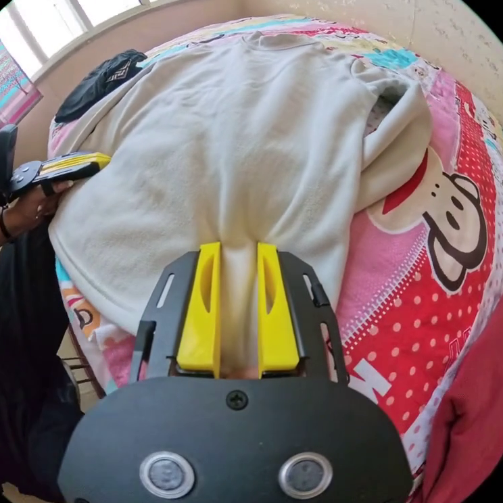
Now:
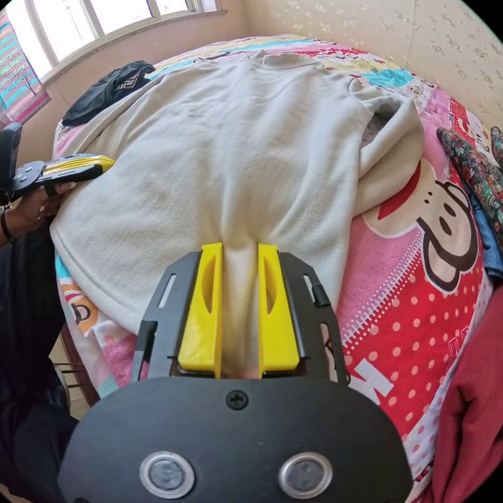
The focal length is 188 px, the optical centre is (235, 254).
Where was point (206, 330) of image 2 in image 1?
moved
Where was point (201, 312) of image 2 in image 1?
moved
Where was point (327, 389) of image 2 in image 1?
on the gripper
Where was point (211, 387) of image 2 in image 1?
on the gripper
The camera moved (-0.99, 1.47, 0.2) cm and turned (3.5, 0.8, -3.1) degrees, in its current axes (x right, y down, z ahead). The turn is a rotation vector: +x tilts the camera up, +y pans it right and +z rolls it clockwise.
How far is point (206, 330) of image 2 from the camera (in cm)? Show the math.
Same point in image 1: it moved, so can't triangulate
Estimated depth ≈ 7.0 cm
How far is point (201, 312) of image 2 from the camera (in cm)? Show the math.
Same point in image 1: it moved, so can't triangulate
Estimated depth ≈ 7.7 cm
